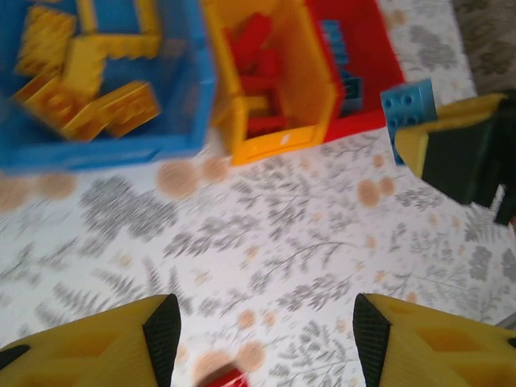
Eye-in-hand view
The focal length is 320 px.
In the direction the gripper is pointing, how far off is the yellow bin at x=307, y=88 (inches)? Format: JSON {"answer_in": 11.9}
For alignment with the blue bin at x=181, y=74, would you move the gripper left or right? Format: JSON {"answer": "left"}
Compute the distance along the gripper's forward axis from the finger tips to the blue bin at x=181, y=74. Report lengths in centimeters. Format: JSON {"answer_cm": 21.7}
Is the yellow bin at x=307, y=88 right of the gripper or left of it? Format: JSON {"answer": "right"}
